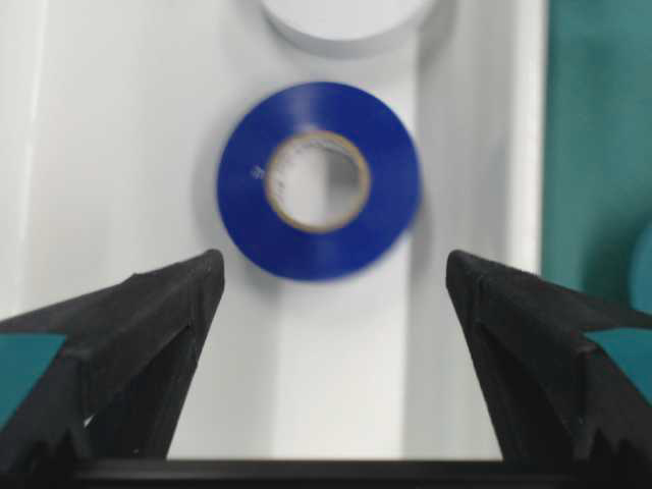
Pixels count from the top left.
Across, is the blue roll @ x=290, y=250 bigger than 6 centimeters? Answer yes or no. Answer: yes
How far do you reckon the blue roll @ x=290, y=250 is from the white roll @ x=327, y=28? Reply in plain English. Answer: They're about 8.2 centimeters apart.
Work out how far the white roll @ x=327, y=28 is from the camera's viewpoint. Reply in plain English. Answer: I'd estimate 23.6 centimeters.
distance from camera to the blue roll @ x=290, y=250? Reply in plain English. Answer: It's about 23.1 centimeters away.
